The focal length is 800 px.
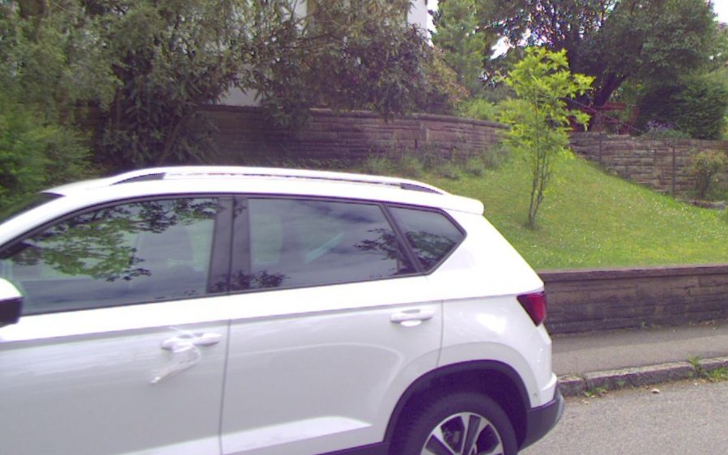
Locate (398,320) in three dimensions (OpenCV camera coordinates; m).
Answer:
(0.15, 0.38, 3.45)

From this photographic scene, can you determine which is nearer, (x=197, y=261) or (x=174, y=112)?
(x=197, y=261)

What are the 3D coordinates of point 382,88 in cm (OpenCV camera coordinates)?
(26, -176, 1045)

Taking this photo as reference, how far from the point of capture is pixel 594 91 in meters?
19.3

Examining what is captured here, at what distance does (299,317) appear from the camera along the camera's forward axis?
3.27 metres

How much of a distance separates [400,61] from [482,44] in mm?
27814

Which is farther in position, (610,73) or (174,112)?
(610,73)

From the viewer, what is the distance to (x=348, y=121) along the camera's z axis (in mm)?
12318

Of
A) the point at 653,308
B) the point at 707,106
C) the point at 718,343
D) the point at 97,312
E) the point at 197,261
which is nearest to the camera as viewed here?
the point at 97,312

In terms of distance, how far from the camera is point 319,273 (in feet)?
11.2

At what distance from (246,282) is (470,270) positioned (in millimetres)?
1124

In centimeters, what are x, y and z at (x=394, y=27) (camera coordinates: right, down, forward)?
(42, -256, 1052)

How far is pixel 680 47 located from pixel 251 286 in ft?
53.1

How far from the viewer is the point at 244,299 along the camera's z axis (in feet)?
10.5

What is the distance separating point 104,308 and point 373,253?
117cm

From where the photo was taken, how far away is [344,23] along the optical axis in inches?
439

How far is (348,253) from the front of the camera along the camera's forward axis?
3361mm

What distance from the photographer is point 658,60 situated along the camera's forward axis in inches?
662

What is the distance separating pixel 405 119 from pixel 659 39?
281 inches

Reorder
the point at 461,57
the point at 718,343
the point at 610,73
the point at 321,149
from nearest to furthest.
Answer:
the point at 718,343 → the point at 321,149 → the point at 610,73 → the point at 461,57

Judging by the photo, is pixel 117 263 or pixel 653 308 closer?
pixel 117 263

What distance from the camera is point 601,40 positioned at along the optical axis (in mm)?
17914

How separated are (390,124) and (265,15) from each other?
2587 millimetres
